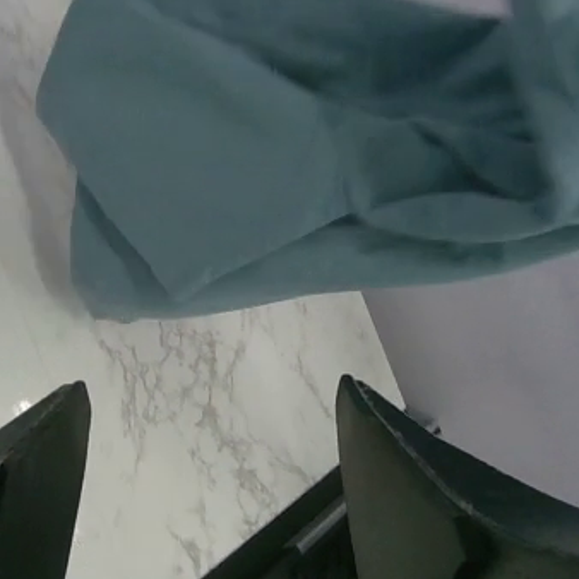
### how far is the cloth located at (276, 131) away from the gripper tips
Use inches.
Estimated at 10.0 inches.

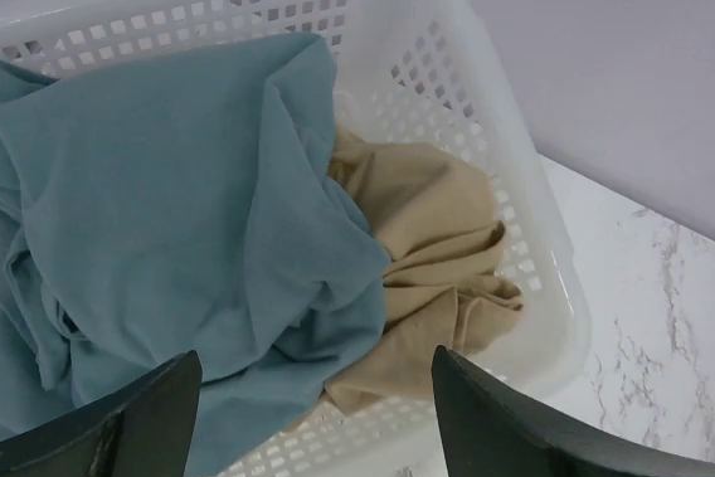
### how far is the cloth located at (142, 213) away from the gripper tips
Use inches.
Estimated at 4.7 inches.

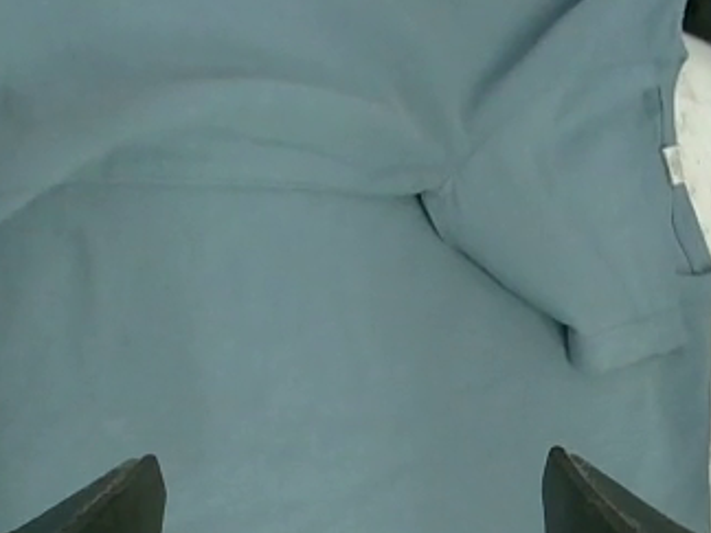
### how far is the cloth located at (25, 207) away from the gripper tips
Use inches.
Estimated at 9.1 inches.

